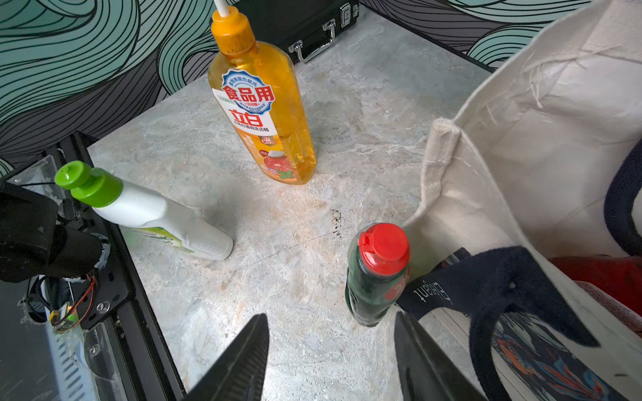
How deep is the dark green bottle @ 380,248 relative to the fingertips, in the gripper's pointing direction? In centimetres, please. Number only.
Answer: 4.4
For alignment with the orange pump bottle @ 250,74, is a rightward move of the end effector required?
Answer: No.
How far does the hand have to reach forward to get level with the orange pump bottle @ 250,74? In centimetres, please. Number only.
Answer: 17.3
does the tool need to go right to center on the dark green bottle @ 380,248
Answer: Yes.
